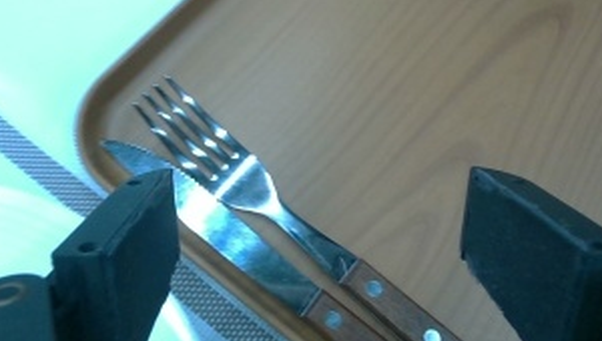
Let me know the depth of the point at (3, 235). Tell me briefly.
About 143 millimeters.
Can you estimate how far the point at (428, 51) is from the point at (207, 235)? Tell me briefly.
Looks like 136 millimeters.
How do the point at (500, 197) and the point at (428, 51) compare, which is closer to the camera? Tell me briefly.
It's the point at (500, 197).
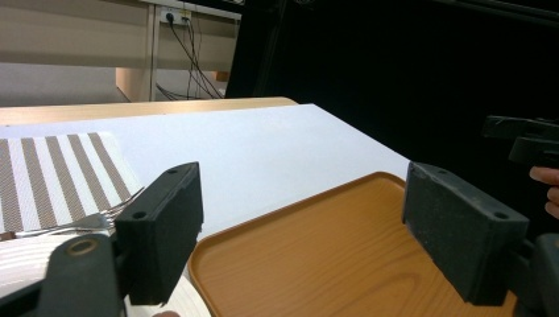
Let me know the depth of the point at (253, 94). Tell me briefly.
About 1521 millimeters.
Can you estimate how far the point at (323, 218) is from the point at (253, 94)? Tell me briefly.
Looks like 1249 millimeters.
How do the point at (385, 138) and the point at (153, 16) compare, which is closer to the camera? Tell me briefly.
It's the point at (385, 138).
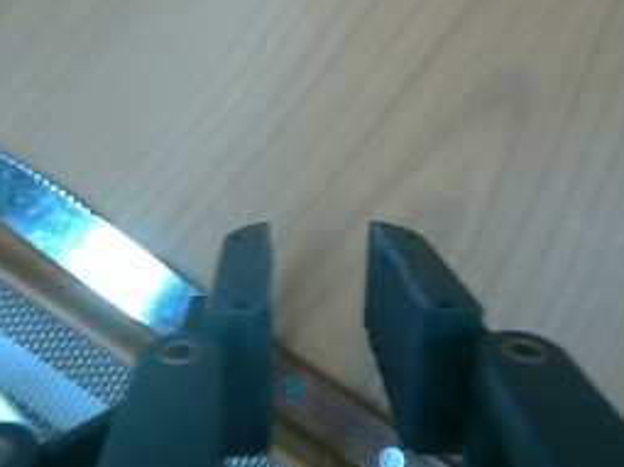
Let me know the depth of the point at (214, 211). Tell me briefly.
About 134 millimeters.
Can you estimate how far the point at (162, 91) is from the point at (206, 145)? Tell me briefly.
Looks like 19 millimeters.
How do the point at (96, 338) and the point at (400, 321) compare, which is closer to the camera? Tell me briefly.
It's the point at (400, 321).
